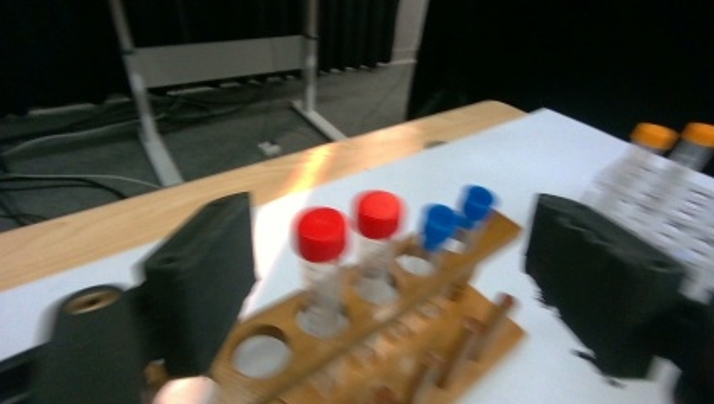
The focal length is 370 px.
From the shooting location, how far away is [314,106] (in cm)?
199.8

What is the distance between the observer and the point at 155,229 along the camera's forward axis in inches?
13.13

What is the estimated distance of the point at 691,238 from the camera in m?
0.278

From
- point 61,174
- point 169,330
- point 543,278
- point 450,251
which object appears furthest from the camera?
point 61,174

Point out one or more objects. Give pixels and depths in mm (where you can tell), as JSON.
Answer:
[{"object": "red-capped tubes", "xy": [322, 236], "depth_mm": 129}, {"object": "rack", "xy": [369, 342]}]

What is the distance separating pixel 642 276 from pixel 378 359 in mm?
184

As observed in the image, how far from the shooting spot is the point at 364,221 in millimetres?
146

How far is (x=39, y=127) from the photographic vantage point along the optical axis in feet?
5.071

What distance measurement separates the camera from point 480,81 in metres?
1.431

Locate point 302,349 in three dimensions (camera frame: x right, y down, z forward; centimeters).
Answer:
(-2.2, 5.9, 14.6)

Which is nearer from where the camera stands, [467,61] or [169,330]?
[169,330]

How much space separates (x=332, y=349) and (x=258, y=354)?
100 millimetres

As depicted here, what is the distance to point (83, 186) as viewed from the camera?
1302mm

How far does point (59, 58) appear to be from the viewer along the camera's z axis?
1.574 m

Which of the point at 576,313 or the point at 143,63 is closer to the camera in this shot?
the point at 576,313

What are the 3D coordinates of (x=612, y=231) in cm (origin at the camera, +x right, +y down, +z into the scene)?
(5.1, 0.6, 7.3)

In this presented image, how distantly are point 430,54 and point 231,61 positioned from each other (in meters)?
0.835

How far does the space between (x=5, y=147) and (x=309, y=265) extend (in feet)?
6.154
